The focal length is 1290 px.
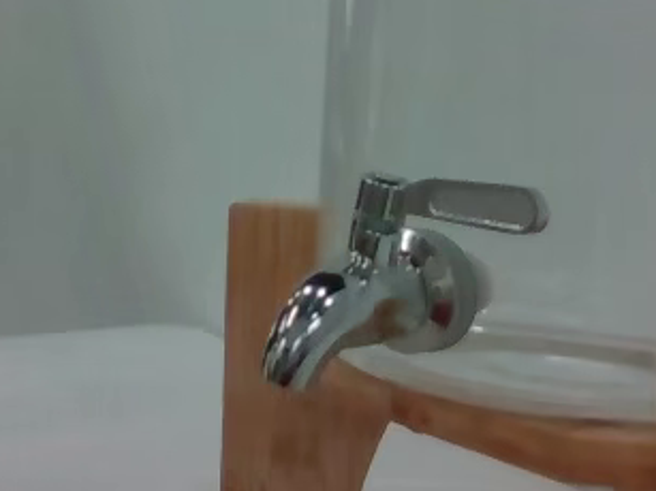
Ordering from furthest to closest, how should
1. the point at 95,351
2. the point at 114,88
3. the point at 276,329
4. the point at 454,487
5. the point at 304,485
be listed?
the point at 114,88 → the point at 95,351 → the point at 454,487 → the point at 304,485 → the point at 276,329

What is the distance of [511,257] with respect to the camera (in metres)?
0.34

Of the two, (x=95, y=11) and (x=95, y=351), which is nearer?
(x=95, y=351)

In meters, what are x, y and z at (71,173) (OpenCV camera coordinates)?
(-0.197, -0.055, 0.981)

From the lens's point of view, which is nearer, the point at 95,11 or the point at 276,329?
the point at 276,329

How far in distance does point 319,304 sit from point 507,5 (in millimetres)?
91

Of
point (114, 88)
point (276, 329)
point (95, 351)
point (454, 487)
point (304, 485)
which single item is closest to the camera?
point (276, 329)

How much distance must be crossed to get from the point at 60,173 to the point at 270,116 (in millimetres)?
272

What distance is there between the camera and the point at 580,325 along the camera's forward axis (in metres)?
0.34

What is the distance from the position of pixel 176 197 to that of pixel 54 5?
223 mm

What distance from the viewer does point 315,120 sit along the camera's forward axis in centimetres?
75.5

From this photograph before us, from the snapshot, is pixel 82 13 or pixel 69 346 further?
pixel 82 13

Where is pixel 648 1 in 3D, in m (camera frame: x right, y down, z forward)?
(0.079, -0.061, 0.329)

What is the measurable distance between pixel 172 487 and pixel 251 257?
0.19 metres

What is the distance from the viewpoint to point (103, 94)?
0.94 meters

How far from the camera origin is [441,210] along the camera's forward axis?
12.73 inches

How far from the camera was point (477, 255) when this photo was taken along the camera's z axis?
0.34 m

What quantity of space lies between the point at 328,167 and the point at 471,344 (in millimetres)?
71

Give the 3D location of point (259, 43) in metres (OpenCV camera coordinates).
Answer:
(-0.042, -0.124, 0.787)

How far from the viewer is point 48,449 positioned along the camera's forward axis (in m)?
0.63

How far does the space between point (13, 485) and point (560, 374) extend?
31.2 centimetres

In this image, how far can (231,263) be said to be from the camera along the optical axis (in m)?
0.44

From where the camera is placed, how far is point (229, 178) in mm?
823
